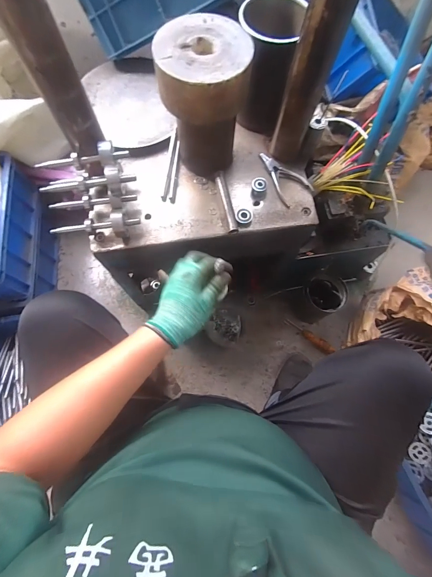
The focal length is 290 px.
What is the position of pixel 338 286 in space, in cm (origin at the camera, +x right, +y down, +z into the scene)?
(36.8, -0.7, 86.0)

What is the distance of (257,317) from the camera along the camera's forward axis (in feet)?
3.150

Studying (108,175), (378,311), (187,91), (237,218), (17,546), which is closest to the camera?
(17,546)

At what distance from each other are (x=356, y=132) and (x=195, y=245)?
53.4 cm

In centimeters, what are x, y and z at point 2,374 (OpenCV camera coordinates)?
(-60.7, 24.3, 81.1)

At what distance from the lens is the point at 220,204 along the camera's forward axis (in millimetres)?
582

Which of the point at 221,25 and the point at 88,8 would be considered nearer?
the point at 221,25

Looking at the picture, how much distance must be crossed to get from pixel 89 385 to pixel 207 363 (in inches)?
22.51

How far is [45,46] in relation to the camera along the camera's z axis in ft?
1.211

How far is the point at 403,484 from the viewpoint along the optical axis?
28.90 inches

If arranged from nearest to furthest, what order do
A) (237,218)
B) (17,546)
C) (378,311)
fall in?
(17,546) < (237,218) < (378,311)

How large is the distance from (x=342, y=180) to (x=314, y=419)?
1.760 feet

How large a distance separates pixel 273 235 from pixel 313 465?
656 mm

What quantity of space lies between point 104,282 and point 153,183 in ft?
1.669

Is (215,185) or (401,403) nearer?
(401,403)

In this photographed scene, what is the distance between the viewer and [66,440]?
360mm

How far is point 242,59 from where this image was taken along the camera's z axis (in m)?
0.410

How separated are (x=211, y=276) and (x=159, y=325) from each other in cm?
10.7

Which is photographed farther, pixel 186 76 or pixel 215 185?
pixel 215 185

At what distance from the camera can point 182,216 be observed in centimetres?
58.3

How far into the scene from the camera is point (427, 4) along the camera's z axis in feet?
1.391

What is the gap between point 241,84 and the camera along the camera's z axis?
1.401ft

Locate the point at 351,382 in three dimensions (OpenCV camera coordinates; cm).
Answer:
(22.1, 15.4, 46.7)
